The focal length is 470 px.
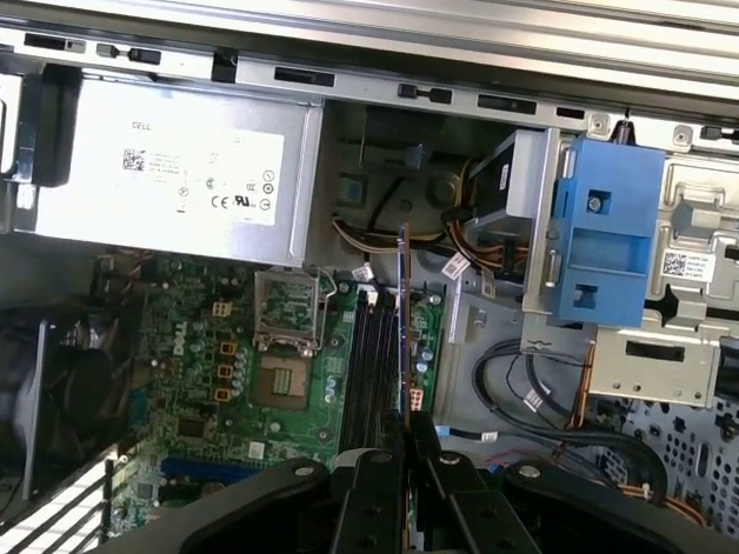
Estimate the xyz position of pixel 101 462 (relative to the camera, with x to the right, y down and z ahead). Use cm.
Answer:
(-20.8, 14.4, 35.7)

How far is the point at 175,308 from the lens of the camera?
36.4 centimetres

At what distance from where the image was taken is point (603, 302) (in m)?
0.211

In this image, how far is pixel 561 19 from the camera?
0.203 meters

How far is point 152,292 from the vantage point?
361 millimetres

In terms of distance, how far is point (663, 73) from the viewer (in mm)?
204

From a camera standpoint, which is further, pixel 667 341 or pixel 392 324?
pixel 392 324

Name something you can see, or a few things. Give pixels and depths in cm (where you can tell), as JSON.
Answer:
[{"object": "ram", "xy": [404, 325]}, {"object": "blue drive bracket", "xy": [607, 246], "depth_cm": 21.4}]

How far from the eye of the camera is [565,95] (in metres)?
0.205

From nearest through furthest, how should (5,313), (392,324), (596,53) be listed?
(596,53) < (5,313) < (392,324)

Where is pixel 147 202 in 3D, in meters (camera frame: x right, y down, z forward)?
(-0.105, -0.035, 0.220)

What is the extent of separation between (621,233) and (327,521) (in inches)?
7.03

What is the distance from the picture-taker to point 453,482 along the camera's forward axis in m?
0.105

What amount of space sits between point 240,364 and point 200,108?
0.204 meters

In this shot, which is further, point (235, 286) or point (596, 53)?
point (235, 286)

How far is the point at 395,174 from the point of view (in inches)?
14.55

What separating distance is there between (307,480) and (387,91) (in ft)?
0.554

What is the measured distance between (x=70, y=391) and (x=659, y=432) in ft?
1.223
